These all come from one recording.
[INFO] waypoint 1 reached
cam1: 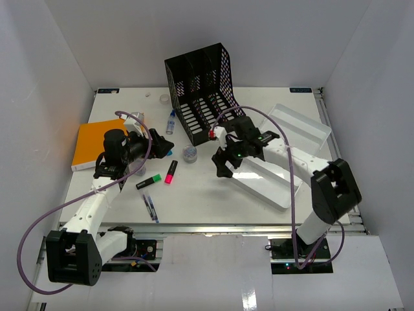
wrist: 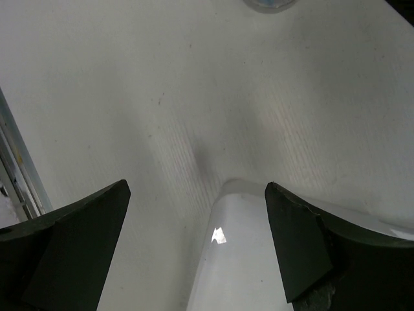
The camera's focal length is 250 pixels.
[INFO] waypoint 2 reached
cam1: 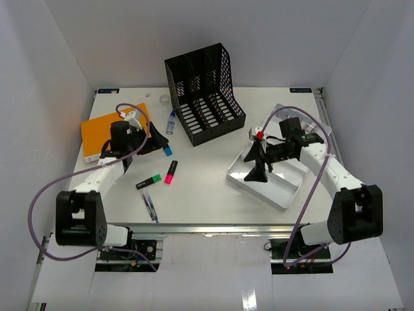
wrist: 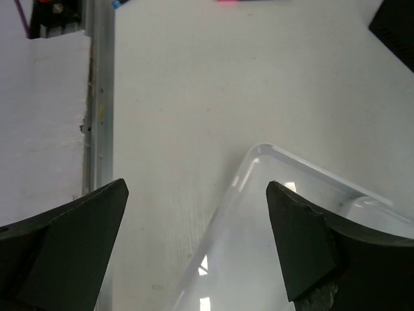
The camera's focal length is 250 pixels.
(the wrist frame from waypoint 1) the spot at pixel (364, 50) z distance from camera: 19.9 cm
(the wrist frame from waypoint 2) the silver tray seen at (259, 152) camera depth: 27.3 cm
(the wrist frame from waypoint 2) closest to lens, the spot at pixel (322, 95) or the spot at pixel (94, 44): The spot at pixel (322, 95)
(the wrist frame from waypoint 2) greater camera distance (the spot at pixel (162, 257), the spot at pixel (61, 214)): The spot at pixel (162, 257)
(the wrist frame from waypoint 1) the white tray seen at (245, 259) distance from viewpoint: 24.1 cm
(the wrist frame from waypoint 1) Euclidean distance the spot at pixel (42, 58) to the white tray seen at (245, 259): 27.7 cm
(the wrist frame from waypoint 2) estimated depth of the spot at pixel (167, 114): 33.2 cm
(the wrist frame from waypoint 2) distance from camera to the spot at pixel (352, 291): 6.5 cm
